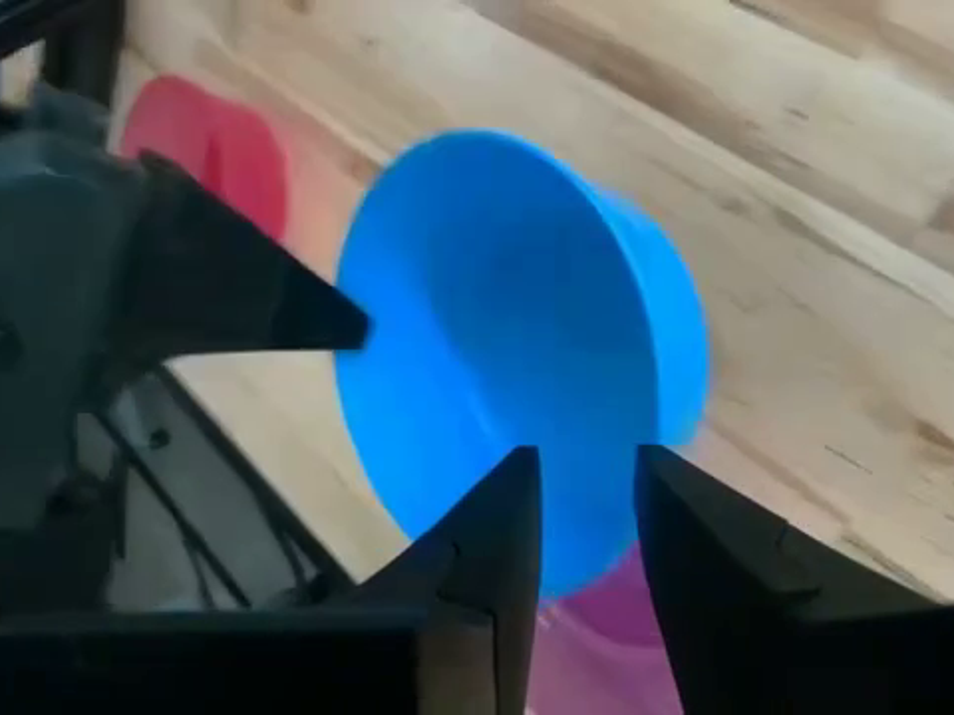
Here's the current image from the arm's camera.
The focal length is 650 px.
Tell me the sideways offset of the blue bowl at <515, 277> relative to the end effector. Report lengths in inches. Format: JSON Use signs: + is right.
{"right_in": -0.6}
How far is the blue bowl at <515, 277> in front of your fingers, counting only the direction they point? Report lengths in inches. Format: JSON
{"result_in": 3.6}
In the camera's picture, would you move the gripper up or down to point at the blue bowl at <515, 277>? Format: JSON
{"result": "up"}
